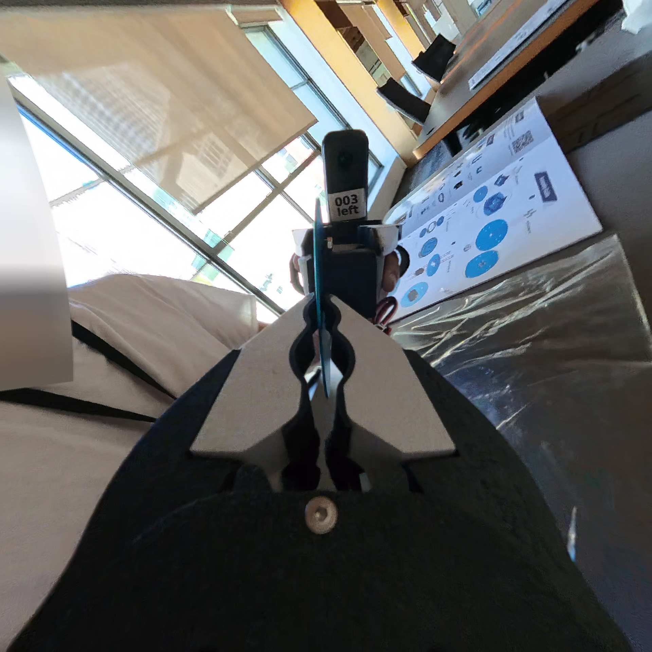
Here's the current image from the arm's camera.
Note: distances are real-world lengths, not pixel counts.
The spot at pixel [224, 465] and the spot at pixel [243, 260] sit about 238.4 centimetres from each other.
The spot at pixel [273, 333] and the spot at pixel [570, 363] sit about 16.6 centimetres from each other.
The spot at pixel [278, 399] and the spot at pixel [261, 221] sit about 271.2 centimetres from each other.
The depth at the spot at pixel [273, 333] is 10.4 centimetres.
Seen from the camera, the spot at pixel [261, 221] lies at a depth of 253.3 centimetres.
